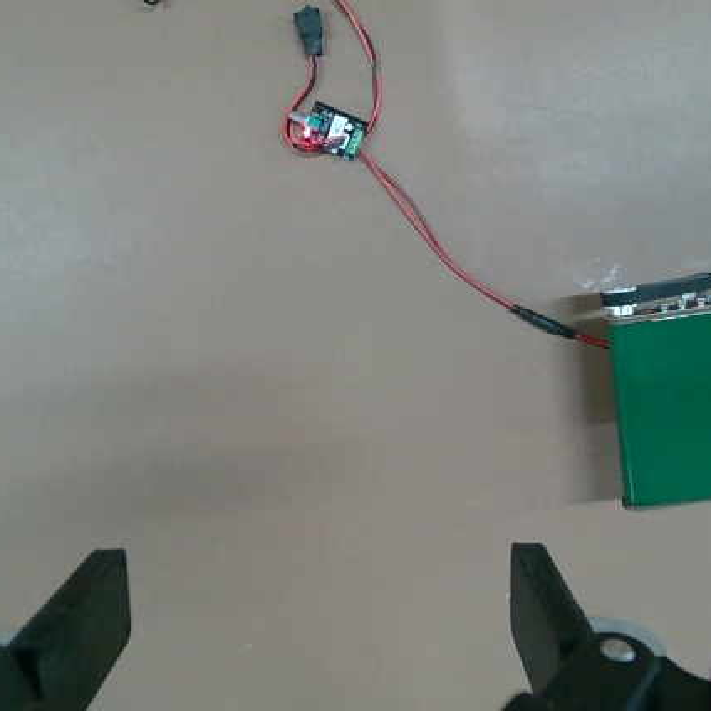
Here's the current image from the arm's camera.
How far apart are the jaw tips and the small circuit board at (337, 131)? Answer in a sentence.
Measured at the fingertips, my distance to the small circuit board at (337, 131) is 43.8 centimeters.
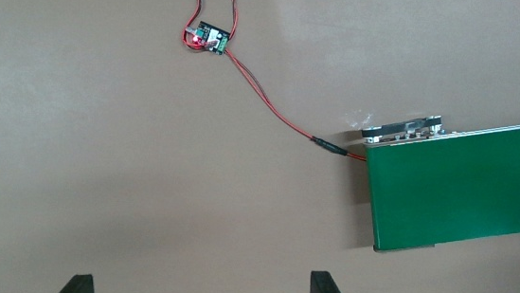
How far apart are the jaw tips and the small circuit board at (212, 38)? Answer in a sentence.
Measured at the fingertips, my distance to the small circuit board at (212, 38) is 43.8 centimeters.
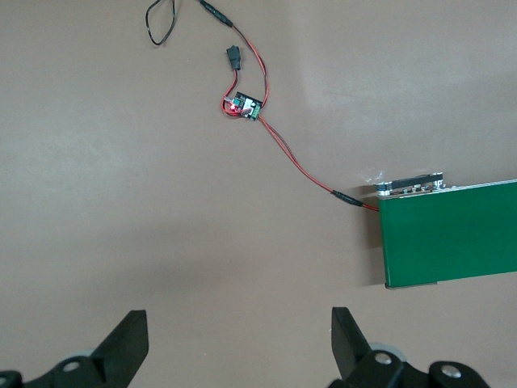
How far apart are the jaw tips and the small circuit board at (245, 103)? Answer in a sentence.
Measured at the fingertips, my distance to the small circuit board at (245, 103) is 44.1 centimeters.
